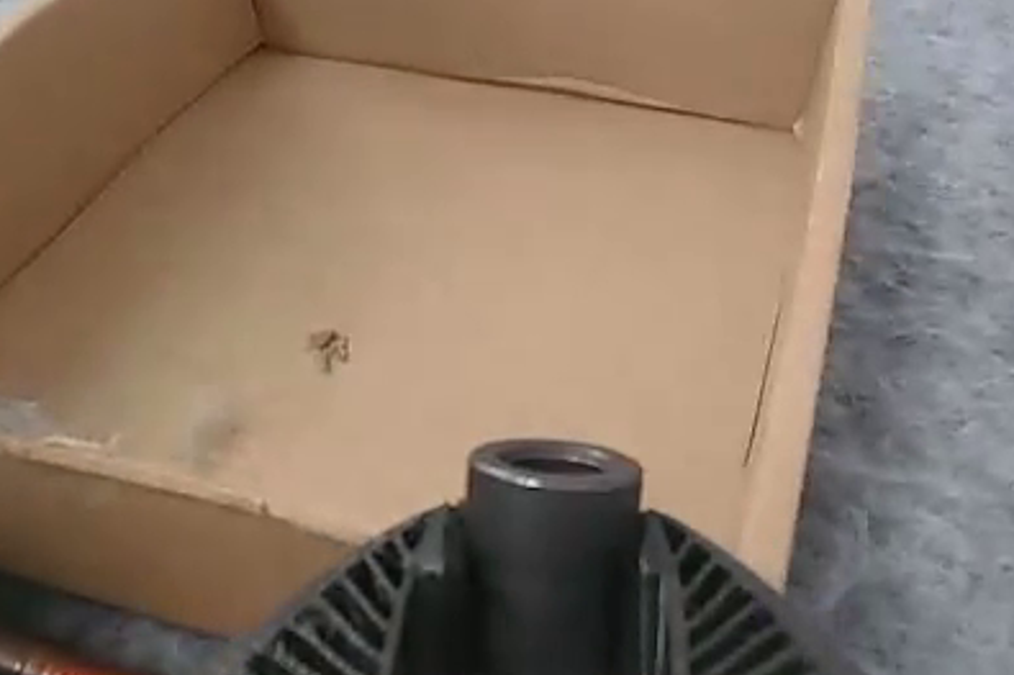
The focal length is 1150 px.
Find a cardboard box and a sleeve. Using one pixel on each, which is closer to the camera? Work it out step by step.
Cardboard box: at (540, 19), depth ≈ 26.2 cm
Sleeve: at (542, 673), depth ≈ 11.2 cm
Depths: 11.2 < 26.2
Answer: sleeve
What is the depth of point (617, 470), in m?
0.117
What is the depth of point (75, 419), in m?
0.199
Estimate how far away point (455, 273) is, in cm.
22.9
